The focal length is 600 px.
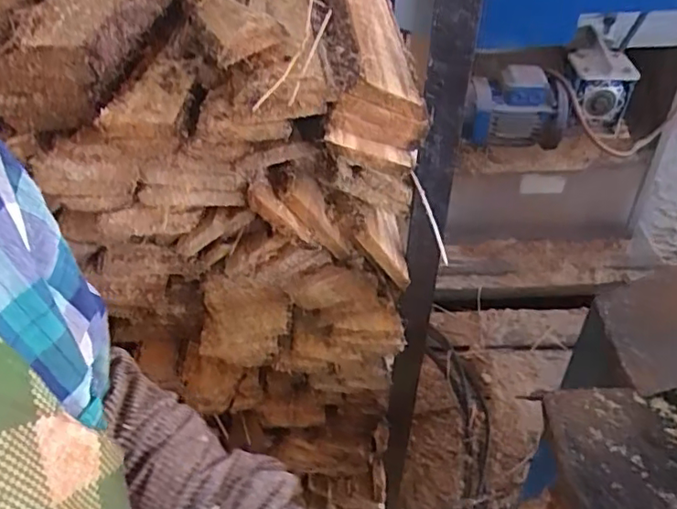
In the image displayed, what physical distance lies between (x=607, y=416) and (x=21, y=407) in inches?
18.50

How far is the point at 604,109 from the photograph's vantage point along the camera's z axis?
1.242 metres

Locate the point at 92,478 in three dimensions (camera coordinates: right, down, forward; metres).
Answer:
(-0.101, 0.092, 0.247)

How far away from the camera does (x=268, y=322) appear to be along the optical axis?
67.0 centimetres

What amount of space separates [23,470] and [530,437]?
4.533ft

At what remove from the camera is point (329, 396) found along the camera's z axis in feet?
2.691

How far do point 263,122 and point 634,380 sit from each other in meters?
0.402

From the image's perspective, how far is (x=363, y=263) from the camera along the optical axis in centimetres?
63.5

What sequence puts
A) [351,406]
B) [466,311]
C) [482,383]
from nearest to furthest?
[351,406], [482,383], [466,311]

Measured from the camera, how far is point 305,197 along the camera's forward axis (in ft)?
1.909

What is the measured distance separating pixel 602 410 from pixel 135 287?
464 mm

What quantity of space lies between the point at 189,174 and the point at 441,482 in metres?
1.052

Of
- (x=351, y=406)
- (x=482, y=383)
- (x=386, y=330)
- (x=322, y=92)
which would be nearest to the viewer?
(x=322, y=92)

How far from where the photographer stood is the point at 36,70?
48.3 cm

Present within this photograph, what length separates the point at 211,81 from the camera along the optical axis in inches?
21.23

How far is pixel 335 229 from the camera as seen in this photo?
1.979ft

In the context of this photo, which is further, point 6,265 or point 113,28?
point 113,28

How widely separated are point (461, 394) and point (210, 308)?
996mm

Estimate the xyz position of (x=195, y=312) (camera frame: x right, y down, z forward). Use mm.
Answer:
(-169, 69, 706)

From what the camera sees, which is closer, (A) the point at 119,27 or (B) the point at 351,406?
(A) the point at 119,27

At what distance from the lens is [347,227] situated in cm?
60.8

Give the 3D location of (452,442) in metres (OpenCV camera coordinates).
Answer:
(0.271, 0.447, 1.422)

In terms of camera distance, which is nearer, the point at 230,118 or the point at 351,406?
the point at 230,118
